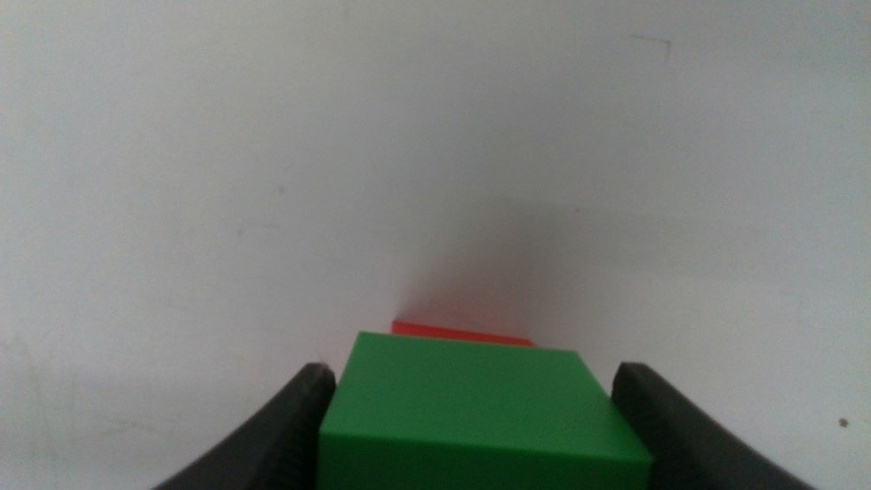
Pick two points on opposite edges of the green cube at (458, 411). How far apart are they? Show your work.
True size ≈ 5.2 cm
Endpoints: (328, 411), (617, 411)
Size in the image = 617 - 328 = 289 px
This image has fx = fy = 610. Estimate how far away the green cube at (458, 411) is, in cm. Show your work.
Distance from the camera = focal length × true size / size in the image = 610 × 5.2 / 289 = 11.0 cm
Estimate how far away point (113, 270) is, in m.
0.207
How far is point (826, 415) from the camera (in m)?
0.223
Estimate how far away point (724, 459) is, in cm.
8.3
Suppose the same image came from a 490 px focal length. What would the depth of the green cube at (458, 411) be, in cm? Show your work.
Distance from the camera = focal length × true size / size in the image = 490 × 5.2 / 289 = 8.8 cm
